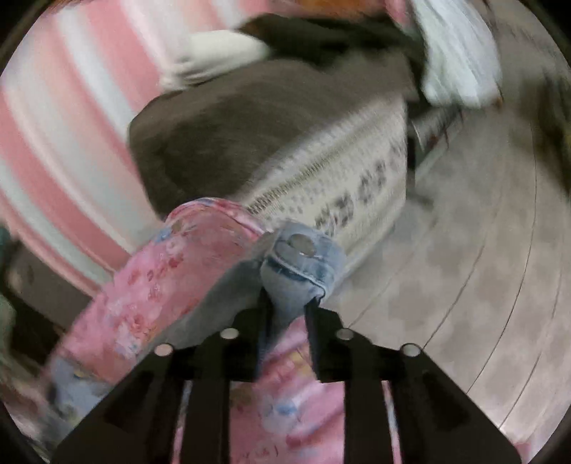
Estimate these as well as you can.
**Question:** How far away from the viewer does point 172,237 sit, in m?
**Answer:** about 0.315 m

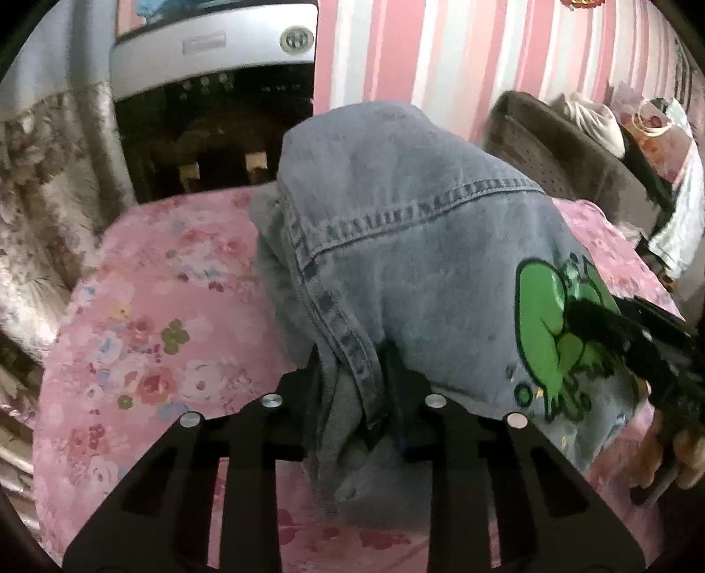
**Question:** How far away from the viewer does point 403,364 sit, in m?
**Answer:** about 0.105 m

